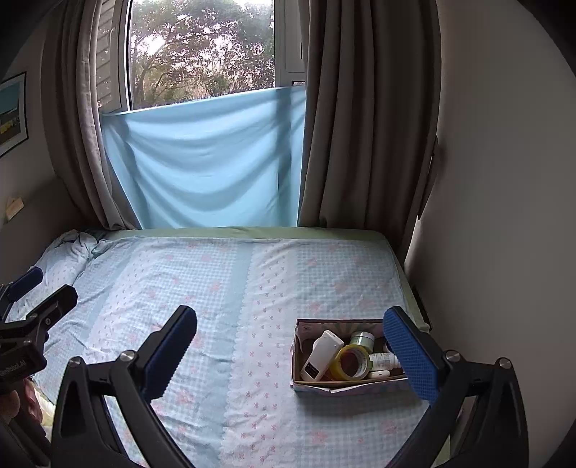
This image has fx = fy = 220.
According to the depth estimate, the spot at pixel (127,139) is 91.6 cm from the camera.
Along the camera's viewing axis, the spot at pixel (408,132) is 73.3 cm out.
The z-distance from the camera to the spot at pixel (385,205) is 96.5 cm.
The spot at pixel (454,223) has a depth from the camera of 68.1 cm.
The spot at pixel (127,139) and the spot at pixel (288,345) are 133.3 cm apart.
